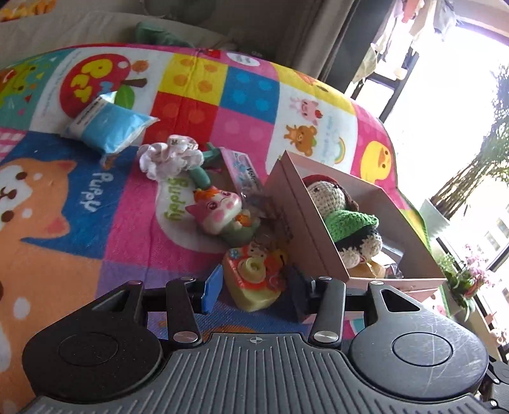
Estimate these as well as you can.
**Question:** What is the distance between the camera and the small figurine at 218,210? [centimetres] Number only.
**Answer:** 21.1

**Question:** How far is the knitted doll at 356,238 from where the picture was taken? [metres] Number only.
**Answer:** 0.202

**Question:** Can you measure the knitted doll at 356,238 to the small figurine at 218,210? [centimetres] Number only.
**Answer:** 12.7

